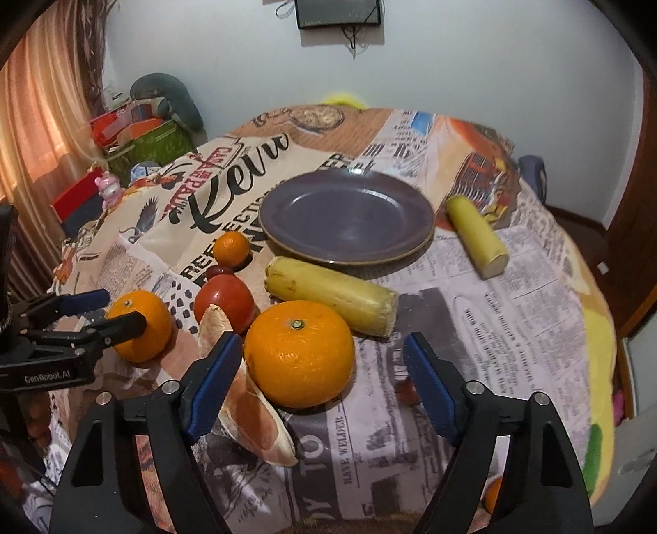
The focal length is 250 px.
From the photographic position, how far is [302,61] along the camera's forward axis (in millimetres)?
968

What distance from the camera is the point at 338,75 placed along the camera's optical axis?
1.001 metres

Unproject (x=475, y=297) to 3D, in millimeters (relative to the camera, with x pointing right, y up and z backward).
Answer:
(140, -23, -198)

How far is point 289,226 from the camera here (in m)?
0.266

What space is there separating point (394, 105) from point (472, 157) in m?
0.958

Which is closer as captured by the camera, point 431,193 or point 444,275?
point 444,275

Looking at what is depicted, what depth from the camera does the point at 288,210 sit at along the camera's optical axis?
11.28 inches

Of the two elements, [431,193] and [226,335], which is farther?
[431,193]

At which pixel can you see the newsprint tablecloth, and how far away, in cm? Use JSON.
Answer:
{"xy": [493, 321], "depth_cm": 17.7}

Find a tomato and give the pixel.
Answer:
[224,301]

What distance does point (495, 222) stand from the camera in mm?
261

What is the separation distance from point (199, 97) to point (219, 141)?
1.184m

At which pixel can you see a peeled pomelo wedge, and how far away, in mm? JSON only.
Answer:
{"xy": [246, 394], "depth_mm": 124}

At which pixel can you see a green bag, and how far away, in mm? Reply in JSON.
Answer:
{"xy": [152, 143], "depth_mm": 1070}

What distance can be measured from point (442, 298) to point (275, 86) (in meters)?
1.402

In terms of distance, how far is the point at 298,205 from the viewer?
29.5 centimetres

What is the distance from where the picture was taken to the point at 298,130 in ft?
1.527

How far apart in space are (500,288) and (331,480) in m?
0.215

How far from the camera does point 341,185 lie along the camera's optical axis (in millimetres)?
324

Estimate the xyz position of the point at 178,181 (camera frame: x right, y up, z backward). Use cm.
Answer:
(-23.8, 15.1, -36.0)

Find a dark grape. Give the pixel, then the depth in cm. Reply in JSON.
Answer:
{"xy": [407, 390], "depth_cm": 14.3}

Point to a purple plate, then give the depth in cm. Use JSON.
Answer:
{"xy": [347, 215], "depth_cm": 28.4}
